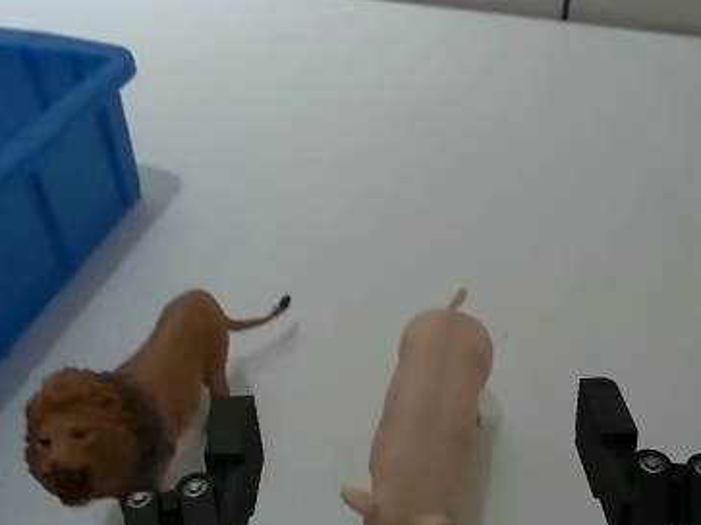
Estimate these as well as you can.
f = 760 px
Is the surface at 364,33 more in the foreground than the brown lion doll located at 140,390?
no
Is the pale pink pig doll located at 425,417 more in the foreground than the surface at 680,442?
yes
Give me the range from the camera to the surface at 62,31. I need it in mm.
499 millimetres
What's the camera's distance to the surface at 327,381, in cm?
28.4 centimetres
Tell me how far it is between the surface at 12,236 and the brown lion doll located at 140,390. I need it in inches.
4.3 inches
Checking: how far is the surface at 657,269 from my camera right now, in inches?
12.6 inches
